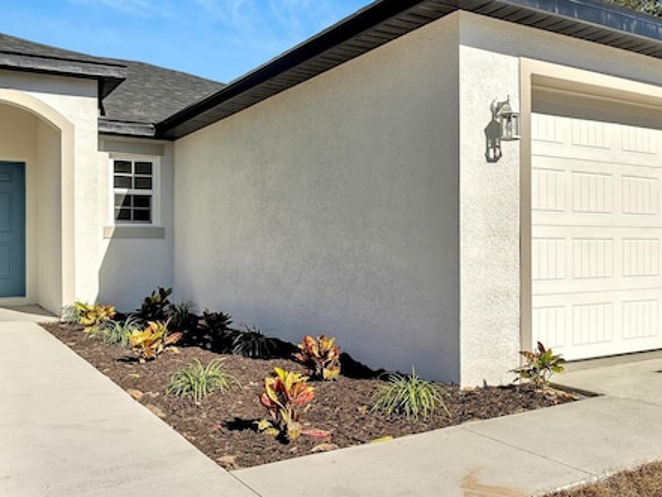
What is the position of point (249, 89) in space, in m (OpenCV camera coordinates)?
(-1.03, -2.03, 7.85)

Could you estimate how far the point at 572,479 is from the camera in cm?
321

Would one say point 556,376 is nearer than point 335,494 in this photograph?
No

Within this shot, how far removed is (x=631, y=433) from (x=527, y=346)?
4.89 ft

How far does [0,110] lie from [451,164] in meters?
9.26

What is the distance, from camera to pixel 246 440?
13.2 ft

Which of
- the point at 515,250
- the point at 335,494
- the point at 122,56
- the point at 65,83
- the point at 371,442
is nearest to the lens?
the point at 335,494

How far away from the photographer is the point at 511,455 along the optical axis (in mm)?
3597

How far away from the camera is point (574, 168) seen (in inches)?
240

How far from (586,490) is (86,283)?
28.3 ft

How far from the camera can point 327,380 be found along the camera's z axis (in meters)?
5.59

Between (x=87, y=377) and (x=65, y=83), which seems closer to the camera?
(x=87, y=377)

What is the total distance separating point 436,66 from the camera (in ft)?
17.2

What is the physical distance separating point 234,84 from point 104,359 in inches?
148

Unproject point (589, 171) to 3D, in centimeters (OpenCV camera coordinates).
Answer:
(268, -80, 620)

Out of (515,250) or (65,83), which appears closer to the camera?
(515,250)

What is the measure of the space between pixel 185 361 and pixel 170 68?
11040 millimetres

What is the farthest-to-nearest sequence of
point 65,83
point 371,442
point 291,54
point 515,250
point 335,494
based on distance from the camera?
point 65,83, point 291,54, point 515,250, point 371,442, point 335,494

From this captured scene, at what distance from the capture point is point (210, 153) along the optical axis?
1003 cm

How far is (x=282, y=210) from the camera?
787cm

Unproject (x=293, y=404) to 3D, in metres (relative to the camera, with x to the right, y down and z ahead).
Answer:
(-0.25, 1.04, 4.11)

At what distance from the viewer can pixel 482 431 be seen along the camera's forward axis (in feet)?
13.4

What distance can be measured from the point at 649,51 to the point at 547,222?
2.08 metres
